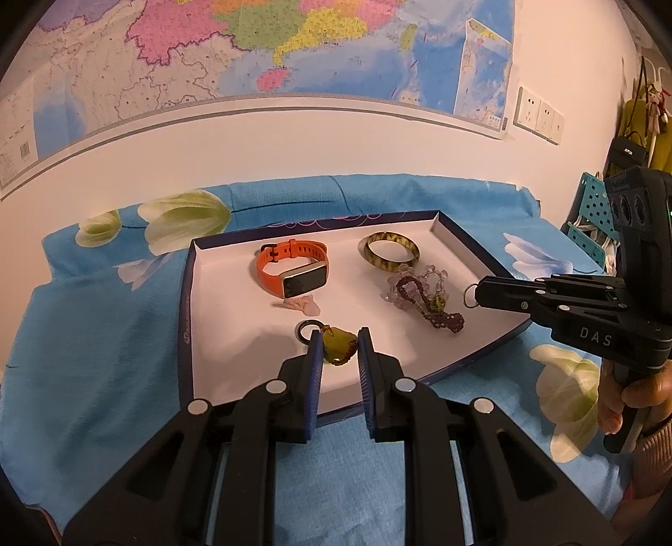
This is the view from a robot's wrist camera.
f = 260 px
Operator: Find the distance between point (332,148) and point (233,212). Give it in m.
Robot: 0.152
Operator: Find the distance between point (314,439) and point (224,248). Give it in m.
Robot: 0.191
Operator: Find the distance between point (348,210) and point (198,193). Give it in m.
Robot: 0.197
